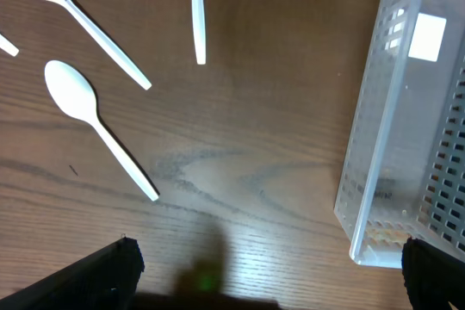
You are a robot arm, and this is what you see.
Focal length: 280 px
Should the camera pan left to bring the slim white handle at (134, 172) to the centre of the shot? yes
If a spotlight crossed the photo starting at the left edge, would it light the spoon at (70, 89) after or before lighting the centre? before
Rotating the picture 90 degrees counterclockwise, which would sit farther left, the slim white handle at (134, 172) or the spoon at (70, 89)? the spoon
